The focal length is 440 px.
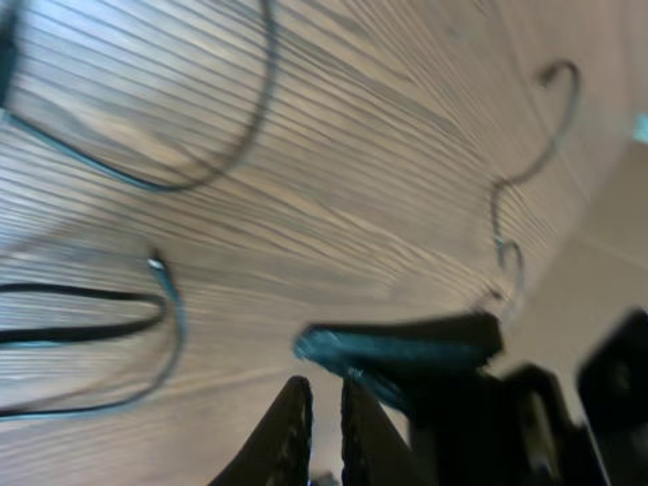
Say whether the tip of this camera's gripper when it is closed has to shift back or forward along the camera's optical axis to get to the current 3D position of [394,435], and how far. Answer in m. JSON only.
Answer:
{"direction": "back", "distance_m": 0.029}

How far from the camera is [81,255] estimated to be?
0.793ft

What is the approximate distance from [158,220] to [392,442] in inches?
9.01

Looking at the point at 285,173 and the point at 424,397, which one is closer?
the point at 424,397

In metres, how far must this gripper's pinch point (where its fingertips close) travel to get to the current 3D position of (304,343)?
0.071

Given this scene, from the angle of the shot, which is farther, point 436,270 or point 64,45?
point 436,270

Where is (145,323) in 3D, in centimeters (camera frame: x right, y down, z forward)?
(-11.8, 5.3, 29.2)

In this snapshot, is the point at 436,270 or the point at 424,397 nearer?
the point at 424,397

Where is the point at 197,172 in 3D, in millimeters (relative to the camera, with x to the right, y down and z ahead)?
(-75, -42, 264)

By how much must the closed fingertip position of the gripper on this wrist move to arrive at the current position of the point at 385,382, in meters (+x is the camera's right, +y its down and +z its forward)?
(0.025, 0.025, 0.090)

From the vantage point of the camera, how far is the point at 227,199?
288 mm

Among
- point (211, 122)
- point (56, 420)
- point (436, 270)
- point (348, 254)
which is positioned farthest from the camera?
point (436, 270)

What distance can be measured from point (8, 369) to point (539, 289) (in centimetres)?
91.9

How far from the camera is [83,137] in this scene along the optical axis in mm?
213

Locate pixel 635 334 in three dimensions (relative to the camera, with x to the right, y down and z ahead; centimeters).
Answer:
(9.2, 2.7, 12.6)

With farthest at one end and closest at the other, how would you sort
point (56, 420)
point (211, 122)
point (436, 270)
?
point (436, 270)
point (56, 420)
point (211, 122)

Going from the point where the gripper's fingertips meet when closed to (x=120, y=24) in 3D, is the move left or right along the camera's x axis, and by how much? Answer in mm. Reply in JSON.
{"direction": "left", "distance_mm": 94}

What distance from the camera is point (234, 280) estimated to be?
1.069 feet

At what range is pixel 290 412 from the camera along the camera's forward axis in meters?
0.075

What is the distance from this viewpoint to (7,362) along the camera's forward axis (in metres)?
0.243

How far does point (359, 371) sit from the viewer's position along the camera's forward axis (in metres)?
0.180

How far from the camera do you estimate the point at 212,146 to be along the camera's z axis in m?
0.262

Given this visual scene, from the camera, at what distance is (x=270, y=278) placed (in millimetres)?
351

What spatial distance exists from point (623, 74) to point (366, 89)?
0.555 metres

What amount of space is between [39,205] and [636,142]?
997 mm

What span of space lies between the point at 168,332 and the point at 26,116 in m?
0.166

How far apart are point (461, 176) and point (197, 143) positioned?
312 mm
